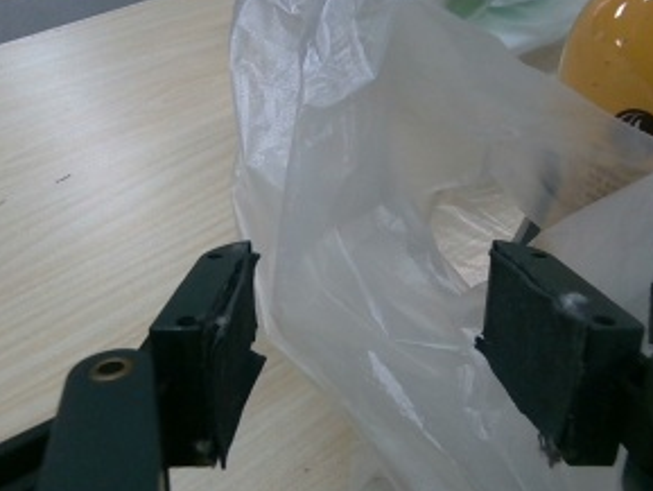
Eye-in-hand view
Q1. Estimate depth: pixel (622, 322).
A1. 70 mm

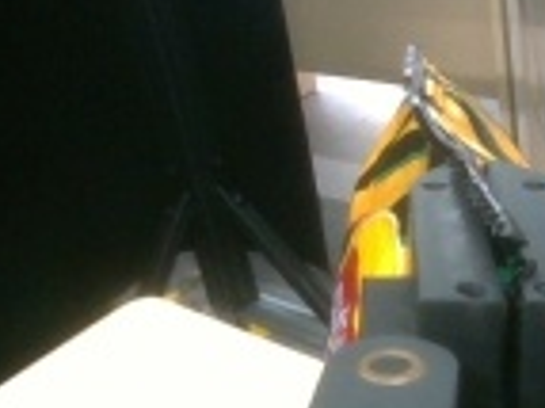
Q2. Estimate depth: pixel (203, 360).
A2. 630 mm

